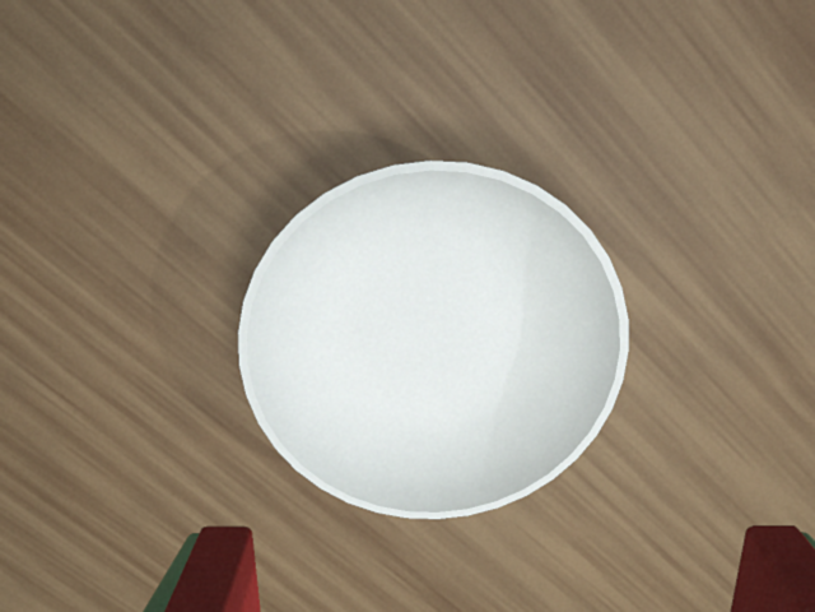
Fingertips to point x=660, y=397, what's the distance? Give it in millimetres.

204 mm

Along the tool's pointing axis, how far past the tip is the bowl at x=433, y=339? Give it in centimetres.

17 cm

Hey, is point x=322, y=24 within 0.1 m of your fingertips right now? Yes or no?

no

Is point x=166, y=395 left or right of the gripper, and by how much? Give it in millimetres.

113 mm left

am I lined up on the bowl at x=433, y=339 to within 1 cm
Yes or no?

no

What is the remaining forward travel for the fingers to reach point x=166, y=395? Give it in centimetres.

17 cm

